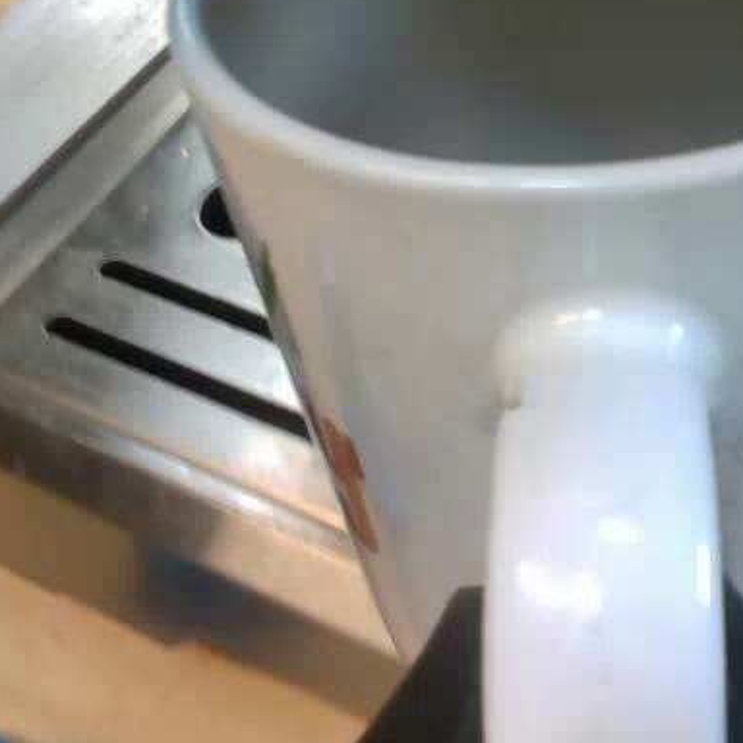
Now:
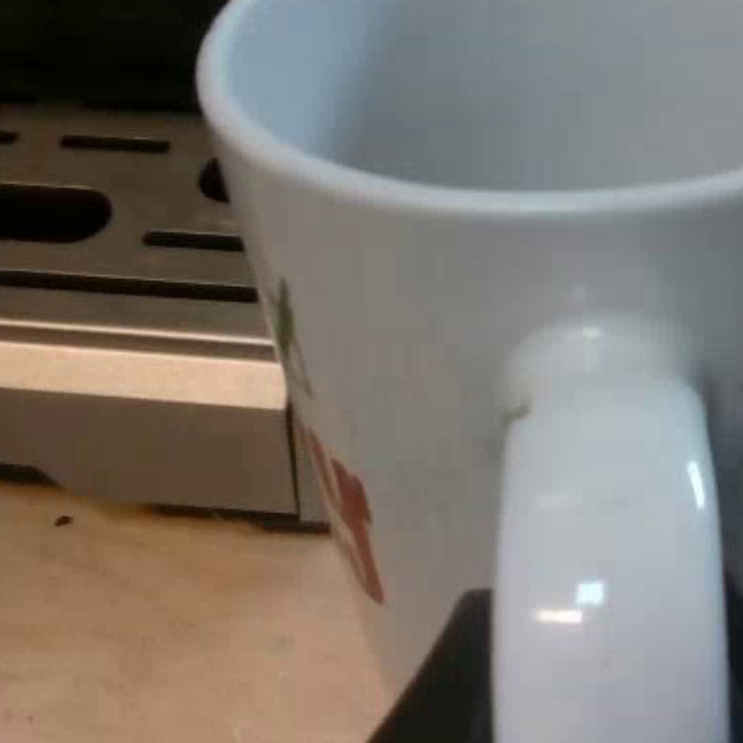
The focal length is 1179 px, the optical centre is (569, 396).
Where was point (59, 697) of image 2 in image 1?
out of view
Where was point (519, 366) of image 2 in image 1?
moved
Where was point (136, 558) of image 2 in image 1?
out of view
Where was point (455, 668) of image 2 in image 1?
on the gripper
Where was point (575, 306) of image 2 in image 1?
moved
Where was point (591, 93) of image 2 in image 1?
out of view
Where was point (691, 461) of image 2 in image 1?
moved
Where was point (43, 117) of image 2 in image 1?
out of view
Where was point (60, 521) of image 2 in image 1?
out of view
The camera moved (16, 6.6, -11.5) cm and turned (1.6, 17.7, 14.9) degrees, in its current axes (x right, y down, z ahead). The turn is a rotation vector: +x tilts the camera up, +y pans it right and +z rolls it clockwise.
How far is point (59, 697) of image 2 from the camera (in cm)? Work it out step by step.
Same point in image 1: out of view, so can't triangulate
Estimated depth ~ 29.0 cm
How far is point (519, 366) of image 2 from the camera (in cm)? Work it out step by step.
Same point in image 1: it moved, so can't triangulate
Estimated depth ~ 10.1 cm
